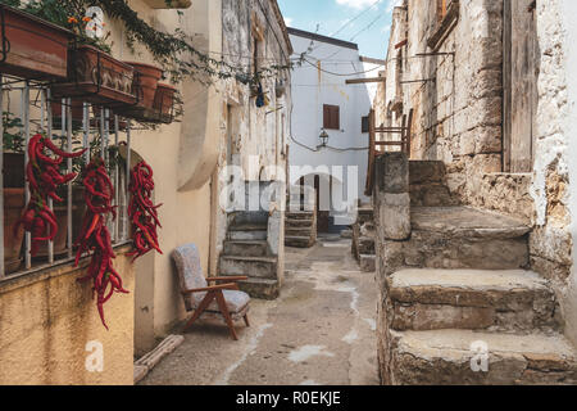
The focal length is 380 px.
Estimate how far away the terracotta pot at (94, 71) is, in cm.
154.8
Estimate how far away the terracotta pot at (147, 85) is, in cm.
214.1
